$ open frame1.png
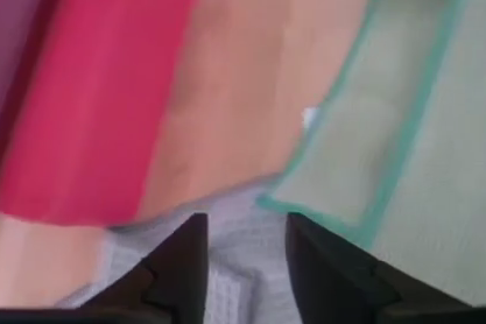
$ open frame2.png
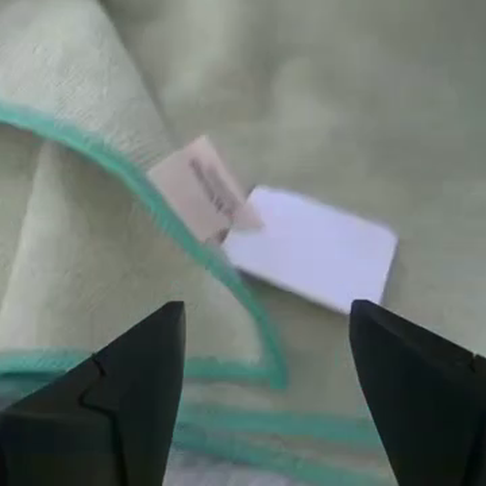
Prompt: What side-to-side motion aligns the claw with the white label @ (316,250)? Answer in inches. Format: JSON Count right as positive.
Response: {"right_in": 0.7}

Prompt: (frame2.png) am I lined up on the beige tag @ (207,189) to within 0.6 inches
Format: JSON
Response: {"estimate": false}

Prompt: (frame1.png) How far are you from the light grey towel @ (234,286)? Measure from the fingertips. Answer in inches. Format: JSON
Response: {"estimate_in": 3.8}

